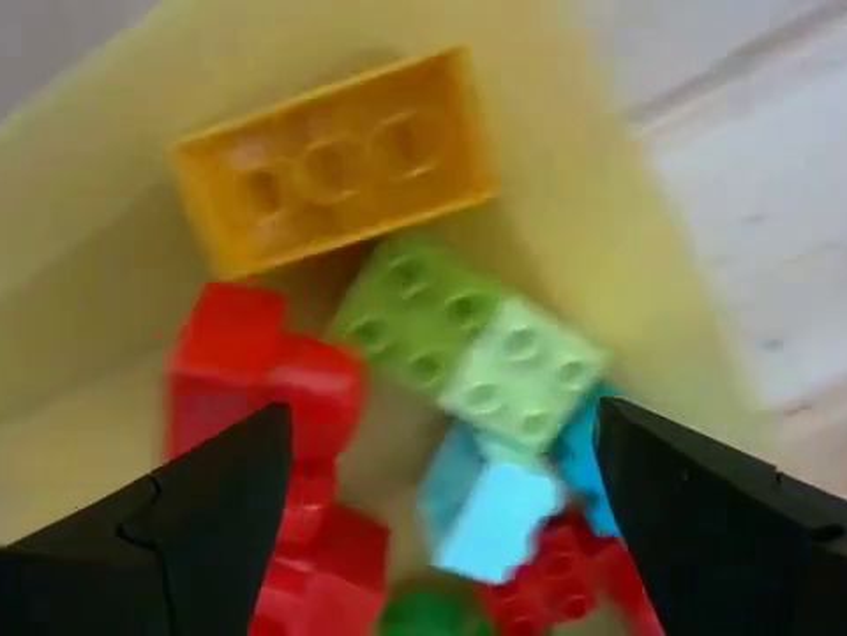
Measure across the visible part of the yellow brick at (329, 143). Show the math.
Physical size ≈ 3.1 cm
Endpoints: (313, 91), (360, 239)
Apparent size = √((360 - 313)² + (239 - 91)²) = 155 px
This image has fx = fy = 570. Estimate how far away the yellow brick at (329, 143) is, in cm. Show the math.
Depth = focal length × physical size / apparent size = 570 × 3.1 / 155 = 11.4 cm
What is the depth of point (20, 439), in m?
0.161
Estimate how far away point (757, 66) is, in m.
0.146
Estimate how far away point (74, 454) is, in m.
0.163
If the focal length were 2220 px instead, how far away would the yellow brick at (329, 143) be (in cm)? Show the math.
Depth = focal length × physical size / apparent size = 2220 × 3.1 / 155 = 44.4 cm
